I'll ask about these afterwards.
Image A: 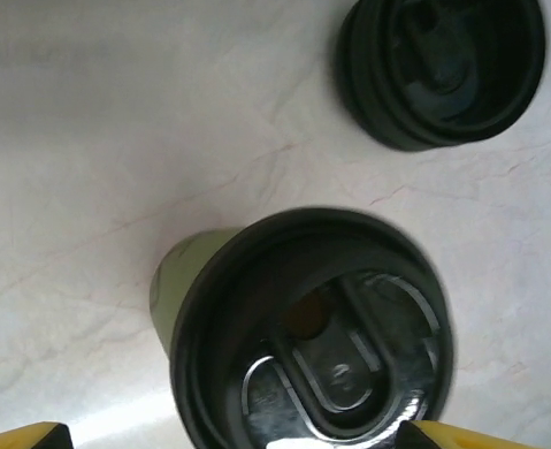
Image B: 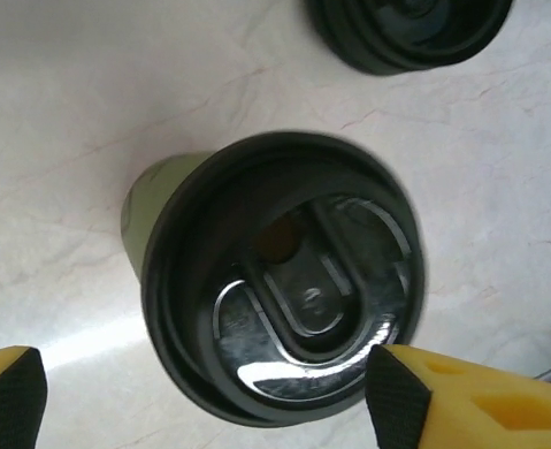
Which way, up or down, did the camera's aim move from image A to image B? Down
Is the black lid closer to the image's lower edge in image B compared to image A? No
